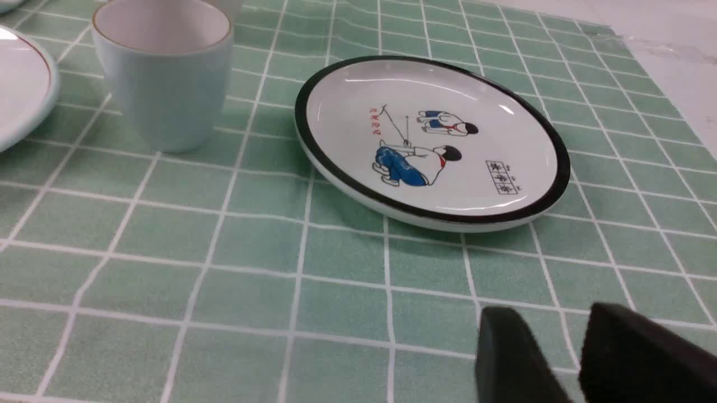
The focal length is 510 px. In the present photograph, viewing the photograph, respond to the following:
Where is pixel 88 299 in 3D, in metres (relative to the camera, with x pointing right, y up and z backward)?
(-0.130, -0.041, -0.236)

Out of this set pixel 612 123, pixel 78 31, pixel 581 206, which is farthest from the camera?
pixel 612 123

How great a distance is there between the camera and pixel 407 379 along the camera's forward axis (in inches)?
9.31

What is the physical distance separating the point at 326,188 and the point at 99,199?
5.04 inches

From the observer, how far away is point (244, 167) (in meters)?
0.32

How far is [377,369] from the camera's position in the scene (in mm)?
237

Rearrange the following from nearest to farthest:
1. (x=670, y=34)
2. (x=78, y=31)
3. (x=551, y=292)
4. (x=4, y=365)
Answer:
(x=4, y=365) < (x=551, y=292) < (x=78, y=31) < (x=670, y=34)

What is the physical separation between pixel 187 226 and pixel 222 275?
0.128ft

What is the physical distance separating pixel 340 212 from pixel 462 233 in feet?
0.25

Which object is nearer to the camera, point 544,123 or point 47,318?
point 47,318

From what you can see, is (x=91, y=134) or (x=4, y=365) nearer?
(x=4, y=365)

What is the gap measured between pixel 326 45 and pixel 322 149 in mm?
168

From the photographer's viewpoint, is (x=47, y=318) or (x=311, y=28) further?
(x=311, y=28)

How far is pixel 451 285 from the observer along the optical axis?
0.929 feet

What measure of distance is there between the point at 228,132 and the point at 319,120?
62mm

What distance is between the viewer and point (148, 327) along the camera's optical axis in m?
0.23

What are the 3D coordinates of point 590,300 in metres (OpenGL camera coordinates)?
(0.128, -0.052, -0.295)

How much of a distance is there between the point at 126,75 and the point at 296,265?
13.3 centimetres

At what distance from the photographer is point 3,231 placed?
0.25 m

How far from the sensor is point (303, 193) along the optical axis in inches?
12.36

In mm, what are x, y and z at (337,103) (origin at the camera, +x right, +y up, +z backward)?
(-23, 80, -377)

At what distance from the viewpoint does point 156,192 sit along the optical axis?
0.29 metres

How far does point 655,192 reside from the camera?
38.7 cm
